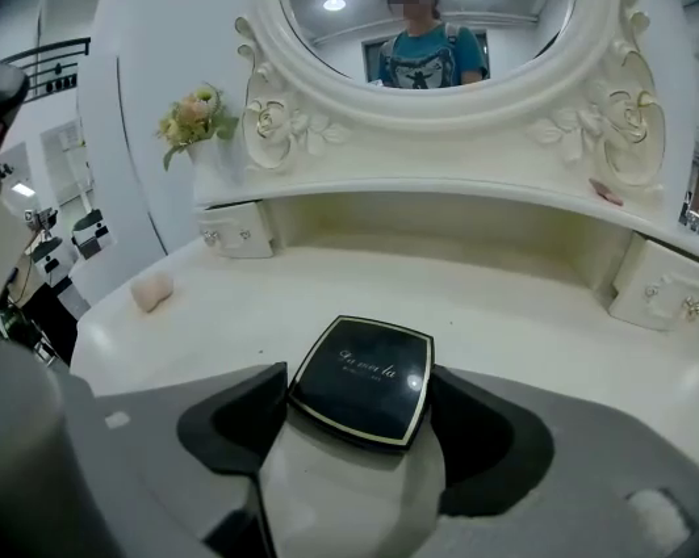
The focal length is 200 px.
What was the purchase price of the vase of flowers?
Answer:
The photo cannot show that.
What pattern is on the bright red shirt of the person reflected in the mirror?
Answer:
The shirt is blue-green, not red.
Compute the norm of the vector from the surface at 388,364 to the surface at 243,121. In cm, please.
Answer:
44.2 cm or so.
Estimate, in the real 3D scene, the distance from the surface at 381,411 to the white dressing table @ 528,297. In cm, please.
Answer:
I get 16.5 cm.
Can you tell me whether the surface at 243,121 or the white dressing table @ 528,297 is closer to the camera?
Answer:
It looks like the white dressing table @ 528,297 is nearer.
What is the true 3D distance from the surface at 435,166 to the surface at 380,168 (cm)?
Answer:
7.6 cm or so.
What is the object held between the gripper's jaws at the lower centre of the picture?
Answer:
It is a dark, squarish case resembling a cosmetic compact.
